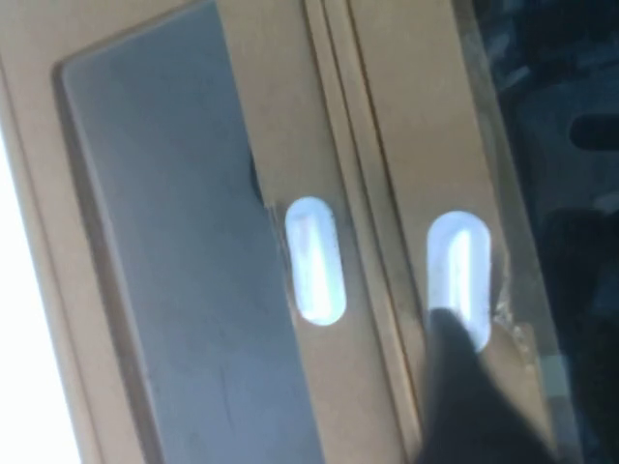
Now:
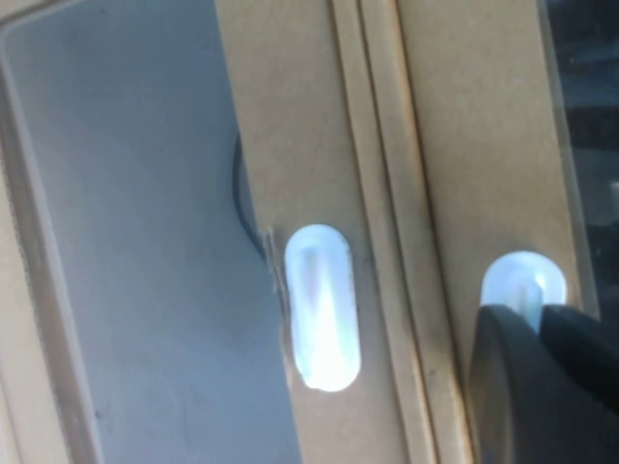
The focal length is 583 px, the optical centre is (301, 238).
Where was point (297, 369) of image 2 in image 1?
[298, 309]
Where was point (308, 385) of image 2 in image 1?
[306, 320]
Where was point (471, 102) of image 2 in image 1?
[414, 98]
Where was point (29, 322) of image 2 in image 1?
[93, 292]
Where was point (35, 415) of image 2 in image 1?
[99, 368]
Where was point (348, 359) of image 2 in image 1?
[336, 298]
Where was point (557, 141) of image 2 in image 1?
[478, 122]
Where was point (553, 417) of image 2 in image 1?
on the gripper
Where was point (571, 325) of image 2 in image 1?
on the gripper
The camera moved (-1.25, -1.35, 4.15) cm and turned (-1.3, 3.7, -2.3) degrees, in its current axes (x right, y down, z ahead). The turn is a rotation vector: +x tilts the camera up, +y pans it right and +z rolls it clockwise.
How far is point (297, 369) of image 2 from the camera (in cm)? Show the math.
Match in image 1: (298, 309)
Lens distortion: small
Corrected for the turn = (298, 309) rotated by (1.3, -3.7, 2.3) degrees = (258, 295)
Parallax in y = 295 − 369 = -74 px
Pixels from centre = 295 − 238 = 57 px
Depth = (focal length × move down − pixels from centre × move ahead) ÷ parallax = (583 × (-1.35) − 57 × 4.15) ÷ (-74) = (-787.05 − 236.55) ÷ (-74) = -1023.6 ÷ (-74) = 13.8 cm
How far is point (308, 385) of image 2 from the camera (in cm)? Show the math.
Match in image 1: (306, 320)
Lens distortion: small
Corrected for the turn = (306, 320) rotated by (1.3, -3.7, 2.3) degrees = (265, 306)
Parallax in y = 306 − 385 = -79 px
Pixels from centre = 306 − 238 = 68 px
Depth = (focal length × move down − pixels from centre × move ahead) ÷ parallax = (583 × (-1.35) − 68 × 4.15) ÷ (-79) = (-787.05 − 282.2) ÷ (-79) = -1069.25 ÷ (-79) = 13.5 cm
